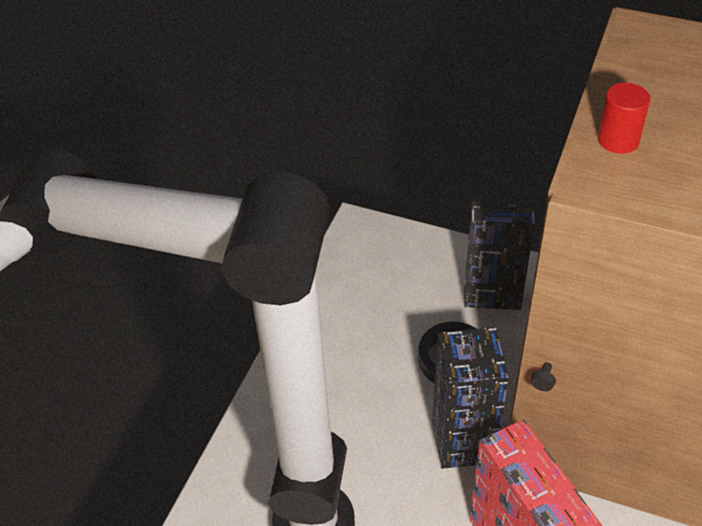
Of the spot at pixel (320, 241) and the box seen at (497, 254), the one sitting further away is the box seen at (497, 254).
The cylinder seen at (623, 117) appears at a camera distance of 36.7 in.
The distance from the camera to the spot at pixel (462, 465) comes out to 50.6 in.
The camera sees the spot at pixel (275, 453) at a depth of 51.6 in.
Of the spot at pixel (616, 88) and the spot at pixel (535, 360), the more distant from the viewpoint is the spot at pixel (535, 360).
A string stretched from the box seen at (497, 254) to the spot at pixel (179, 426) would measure 43.2 in.
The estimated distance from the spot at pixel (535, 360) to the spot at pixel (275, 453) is 15.8 in.
